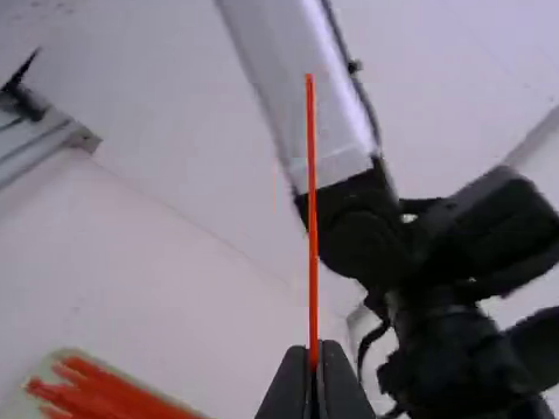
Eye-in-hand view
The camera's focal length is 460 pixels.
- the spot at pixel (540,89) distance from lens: 0.785 metres
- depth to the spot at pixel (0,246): 0.564 metres
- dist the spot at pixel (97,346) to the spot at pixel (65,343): 0.036 metres
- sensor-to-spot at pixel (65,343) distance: 0.519 metres
